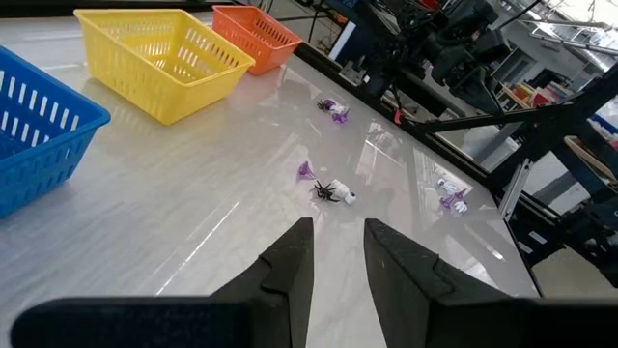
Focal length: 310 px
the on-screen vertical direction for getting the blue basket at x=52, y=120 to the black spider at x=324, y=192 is down
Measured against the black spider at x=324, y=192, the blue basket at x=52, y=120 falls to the left in the image.
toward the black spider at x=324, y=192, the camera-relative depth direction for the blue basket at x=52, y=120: farther
